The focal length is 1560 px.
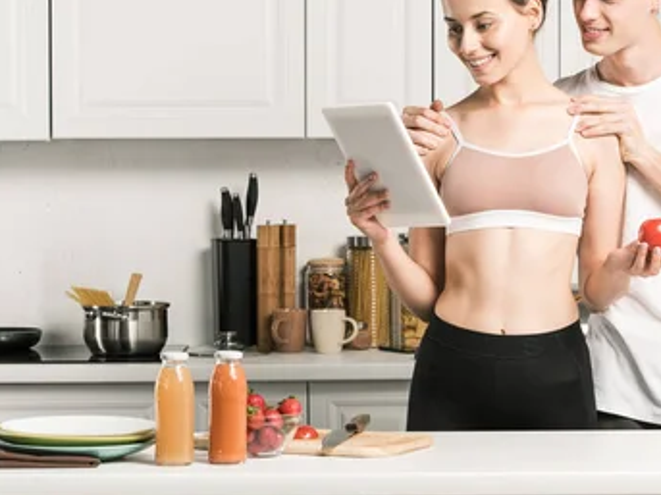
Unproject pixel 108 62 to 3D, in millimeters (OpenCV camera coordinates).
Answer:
(-624, -522, 4437)

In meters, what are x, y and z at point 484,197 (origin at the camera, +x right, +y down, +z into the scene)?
(0.29, -0.09, 2.93)

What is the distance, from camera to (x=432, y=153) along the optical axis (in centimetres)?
300

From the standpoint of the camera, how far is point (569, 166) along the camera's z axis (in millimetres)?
2924

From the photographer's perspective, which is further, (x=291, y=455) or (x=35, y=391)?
(x=35, y=391)

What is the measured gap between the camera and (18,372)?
13.9 feet

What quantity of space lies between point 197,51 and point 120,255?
0.76m

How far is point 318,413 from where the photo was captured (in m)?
4.23

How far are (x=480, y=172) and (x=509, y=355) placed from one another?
0.35 meters

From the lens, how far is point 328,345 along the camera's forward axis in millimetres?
4449

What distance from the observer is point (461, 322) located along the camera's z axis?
2963 mm

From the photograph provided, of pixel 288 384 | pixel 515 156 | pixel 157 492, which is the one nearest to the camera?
pixel 157 492

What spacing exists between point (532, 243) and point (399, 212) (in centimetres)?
30

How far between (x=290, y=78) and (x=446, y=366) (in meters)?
1.64

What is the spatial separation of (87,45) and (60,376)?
940mm

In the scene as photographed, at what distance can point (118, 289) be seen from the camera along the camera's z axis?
15.9ft

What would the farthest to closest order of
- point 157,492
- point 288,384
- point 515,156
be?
point 288,384, point 515,156, point 157,492

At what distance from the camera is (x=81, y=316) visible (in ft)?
15.9

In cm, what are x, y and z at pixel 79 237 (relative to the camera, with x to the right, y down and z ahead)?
(-77, -3, 485)

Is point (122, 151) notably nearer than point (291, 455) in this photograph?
No

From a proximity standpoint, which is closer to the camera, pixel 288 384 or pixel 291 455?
pixel 291 455

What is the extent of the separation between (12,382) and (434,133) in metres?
1.76

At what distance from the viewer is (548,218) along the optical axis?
2932 millimetres
